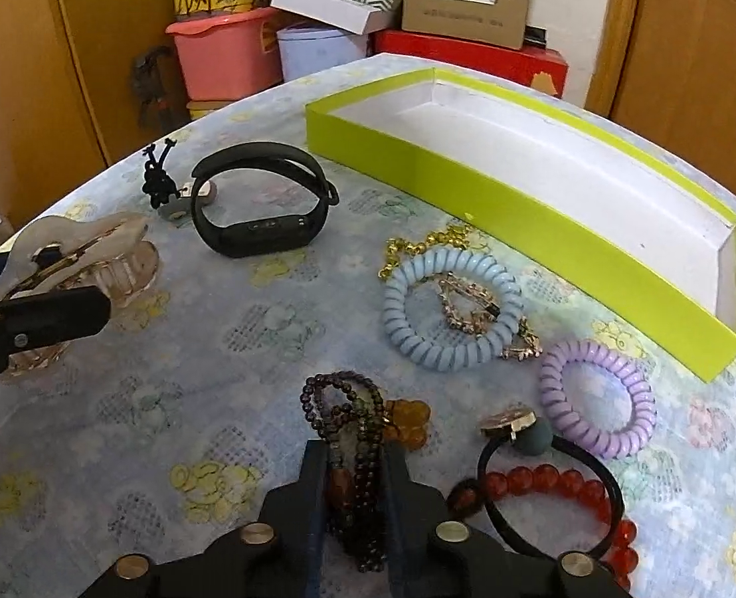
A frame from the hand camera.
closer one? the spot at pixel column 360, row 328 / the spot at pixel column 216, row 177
It looks like the spot at pixel column 360, row 328 is nearer.
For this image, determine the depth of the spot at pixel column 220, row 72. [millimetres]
It's roughly 752 mm from the lens.
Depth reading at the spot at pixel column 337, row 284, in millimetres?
Looks like 172 mm.
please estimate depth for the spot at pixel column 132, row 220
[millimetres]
That's 135 mm.
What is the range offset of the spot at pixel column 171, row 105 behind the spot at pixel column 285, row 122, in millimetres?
Approximately 493 mm.
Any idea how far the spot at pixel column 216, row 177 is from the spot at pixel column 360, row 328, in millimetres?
I get 150 mm.
